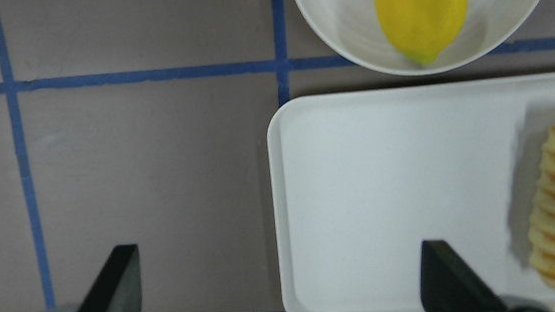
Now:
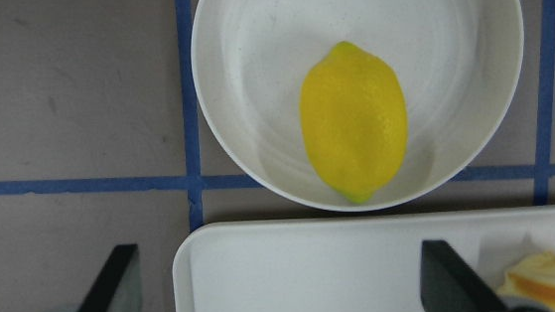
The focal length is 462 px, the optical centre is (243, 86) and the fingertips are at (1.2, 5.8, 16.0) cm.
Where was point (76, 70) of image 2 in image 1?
out of view
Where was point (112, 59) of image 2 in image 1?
out of view
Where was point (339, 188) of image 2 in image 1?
[409, 50]
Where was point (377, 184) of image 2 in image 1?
[444, 41]
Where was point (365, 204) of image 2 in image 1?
[431, 66]
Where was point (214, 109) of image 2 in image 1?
out of view
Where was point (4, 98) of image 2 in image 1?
[123, 1]
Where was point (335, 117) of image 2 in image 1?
out of view
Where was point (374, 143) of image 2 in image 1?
[442, 2]
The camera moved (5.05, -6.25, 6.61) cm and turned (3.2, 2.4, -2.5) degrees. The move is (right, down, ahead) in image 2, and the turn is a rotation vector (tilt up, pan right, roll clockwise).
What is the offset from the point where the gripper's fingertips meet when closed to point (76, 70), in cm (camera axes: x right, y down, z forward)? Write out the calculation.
Same point in image 1: out of view, so can't triangulate
Depth by eye ≈ 30.9 cm
Right of the camera = (x − centre x) × depth ÷ focal length = (76 − 243) × 30.9 ÷ 462 = -11.2 cm
Down from the camera = (y − centre y) × depth ÷ focal length = (70 − 86) × 30.9 ÷ 462 = -1.1 cm
Offset = (right, down, depth) − fingertips = (-11.2, -1.1, 30.9) − (1.2, 5.8, 16.0) = (-12.4, -6.9, 14.9) cm
If I closed now, would that point be between the fingertips? no
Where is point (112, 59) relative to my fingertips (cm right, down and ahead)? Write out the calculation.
Same point in image 1: out of view, so can't triangulate
Depth by eye ≈ 30.8 cm
Right of the camera = (x − centre x) × depth ÷ focal length = (112 − 243) × 30.8 ÷ 462 = -8.7 cm
Down from the camera = (y − centre y) × depth ÷ focal length = (59 − 86) × 30.8 ÷ 462 = -1.8 cm
Offset = (right, down, depth) − fingertips = (-8.7, -1.8, 30.8) − (1.2, 5.8, 16.0) = (-9.9, -7.6, 14.8) cm
If I closed now, would that point be between the fingertips? no
